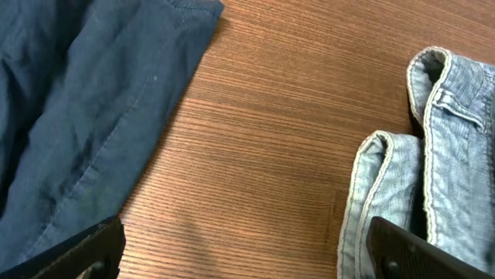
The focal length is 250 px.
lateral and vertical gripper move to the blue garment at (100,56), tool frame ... 9 centimetres to the left / 5 centimetres up.
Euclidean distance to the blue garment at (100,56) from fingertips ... 14 centimetres.
